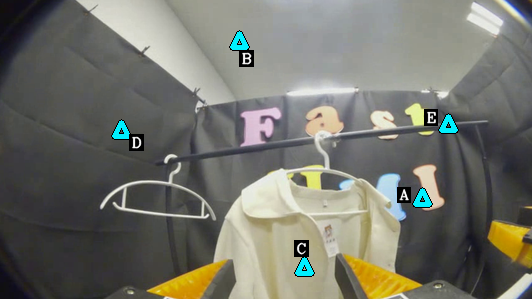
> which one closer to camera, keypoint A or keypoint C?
Keypoint C
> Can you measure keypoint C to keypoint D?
1041 mm
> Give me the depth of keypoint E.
355 mm
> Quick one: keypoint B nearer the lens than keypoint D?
No
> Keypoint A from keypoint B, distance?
3090 mm
